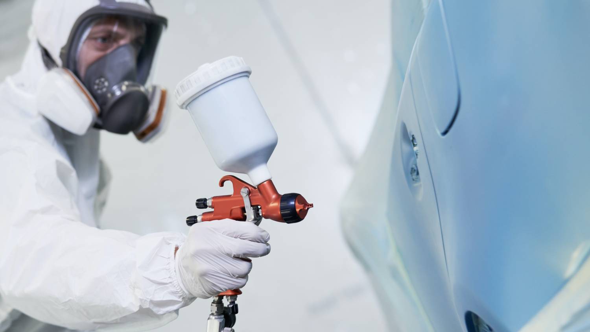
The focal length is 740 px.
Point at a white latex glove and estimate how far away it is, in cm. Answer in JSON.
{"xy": [218, 256], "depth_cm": 94.1}
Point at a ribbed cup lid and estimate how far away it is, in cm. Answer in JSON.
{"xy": [209, 78], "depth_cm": 91.4}
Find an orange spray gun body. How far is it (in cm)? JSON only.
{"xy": [251, 207], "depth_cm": 96.5}
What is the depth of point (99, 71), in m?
1.34
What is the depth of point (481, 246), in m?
0.75
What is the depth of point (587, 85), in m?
0.70
